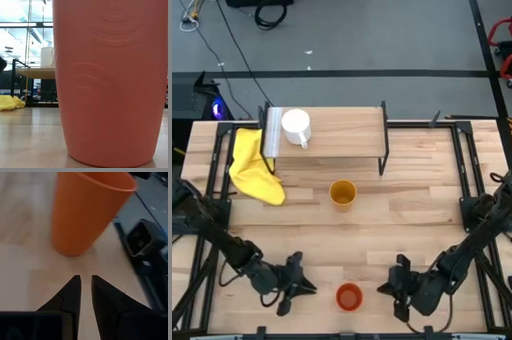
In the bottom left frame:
Relative to the camera, is the cup seen at (85, 211) nearer than the surface at (136, 213)? Yes or no?
yes
Find the distance between the cup seen at (85, 211) and the surface at (83, 196). Report lengths in inches.
around 0.6 inches
From where this photo was taken, how far away is the surface at (141, 199), in inches?
around 100.8 inches
Would the surface at (114, 311) be farther from the viewpoint than the surface at (83, 196)? Yes or no?
no
